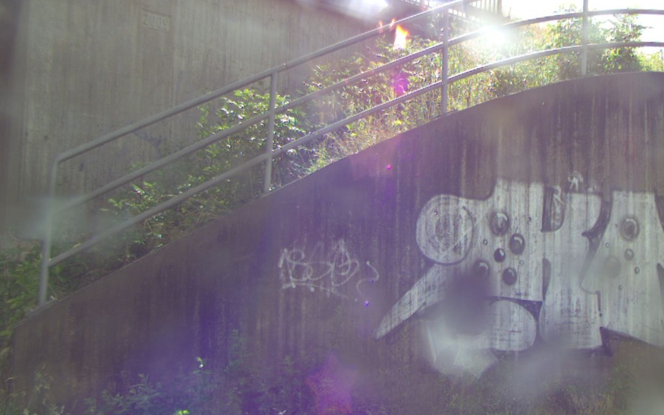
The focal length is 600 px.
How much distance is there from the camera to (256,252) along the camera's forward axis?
567 centimetres

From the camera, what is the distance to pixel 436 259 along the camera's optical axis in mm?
6281

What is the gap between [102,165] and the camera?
31.0 ft

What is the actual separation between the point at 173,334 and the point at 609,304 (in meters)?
4.87

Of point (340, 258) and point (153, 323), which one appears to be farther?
point (340, 258)

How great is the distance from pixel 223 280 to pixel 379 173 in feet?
6.20

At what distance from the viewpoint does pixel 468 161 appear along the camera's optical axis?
6512 mm

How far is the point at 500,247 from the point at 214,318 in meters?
3.14

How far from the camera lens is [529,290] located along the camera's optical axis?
6588 mm

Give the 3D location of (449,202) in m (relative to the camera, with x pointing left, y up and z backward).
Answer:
(-1.27, 0.05, -6.40)

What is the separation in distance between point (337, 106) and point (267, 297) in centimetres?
397

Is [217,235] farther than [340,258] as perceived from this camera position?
No

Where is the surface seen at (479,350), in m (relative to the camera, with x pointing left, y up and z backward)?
(-1.59, -1.48, -6.32)

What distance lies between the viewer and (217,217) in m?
5.60

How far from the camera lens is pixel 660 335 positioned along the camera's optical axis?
6.90 meters

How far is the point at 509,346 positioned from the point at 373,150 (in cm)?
256

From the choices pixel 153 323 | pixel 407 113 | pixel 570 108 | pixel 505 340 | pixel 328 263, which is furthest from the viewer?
pixel 407 113

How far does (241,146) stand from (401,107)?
1928mm

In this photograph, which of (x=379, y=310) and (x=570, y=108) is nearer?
(x=379, y=310)

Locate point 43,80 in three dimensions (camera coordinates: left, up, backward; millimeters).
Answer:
(4130, 1738, -9129)

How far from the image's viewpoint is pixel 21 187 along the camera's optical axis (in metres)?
8.89

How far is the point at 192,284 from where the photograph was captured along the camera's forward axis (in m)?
5.47

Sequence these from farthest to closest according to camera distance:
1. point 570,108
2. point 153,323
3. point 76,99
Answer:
point 76,99
point 570,108
point 153,323
